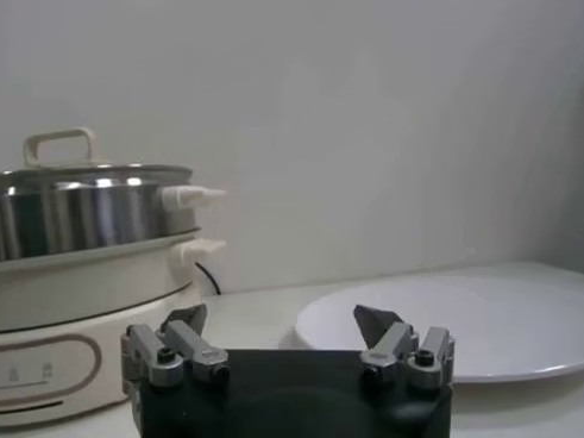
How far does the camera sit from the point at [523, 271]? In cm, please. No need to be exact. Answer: 71
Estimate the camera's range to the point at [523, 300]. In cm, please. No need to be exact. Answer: 51
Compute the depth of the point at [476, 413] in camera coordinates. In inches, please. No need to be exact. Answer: 12
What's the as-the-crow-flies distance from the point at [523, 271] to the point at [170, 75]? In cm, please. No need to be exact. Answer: 73
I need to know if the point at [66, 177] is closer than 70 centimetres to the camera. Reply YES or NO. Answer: YES.
